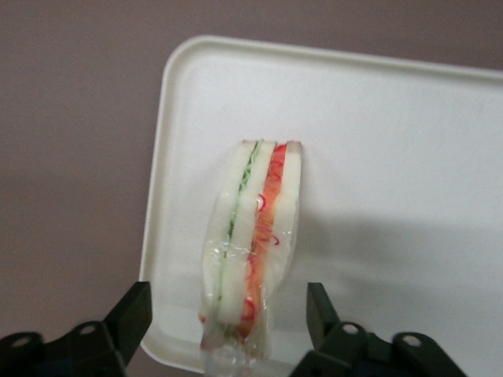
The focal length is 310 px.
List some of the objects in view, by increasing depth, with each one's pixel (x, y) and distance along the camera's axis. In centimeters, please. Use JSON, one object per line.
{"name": "wrapped sandwich", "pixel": [248, 249], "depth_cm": 16.7}
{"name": "white tray", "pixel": [401, 223], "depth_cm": 22.8}

